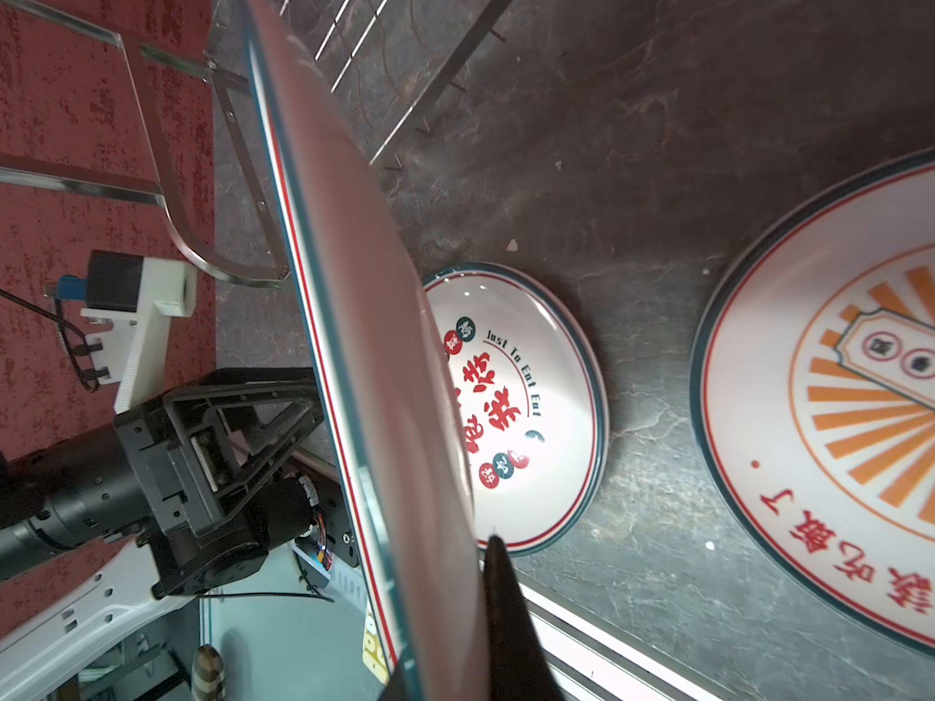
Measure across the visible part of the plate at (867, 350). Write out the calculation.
True span ≈ 17.1 cm
Edges: (865, 174), (865, 624)
Span in pixels = 624 - 174 = 450 px
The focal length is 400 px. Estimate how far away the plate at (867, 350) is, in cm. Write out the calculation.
Depth = focal length × true span / span in pixels = 400 × 17.1 / 450 = 15.2 cm
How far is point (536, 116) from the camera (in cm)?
27.7
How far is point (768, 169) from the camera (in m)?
0.204
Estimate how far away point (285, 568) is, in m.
0.517
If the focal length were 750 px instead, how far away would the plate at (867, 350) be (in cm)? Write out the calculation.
Depth = focal length × true span / span in pixels = 750 × 17.1 / 450 = 28.5 cm
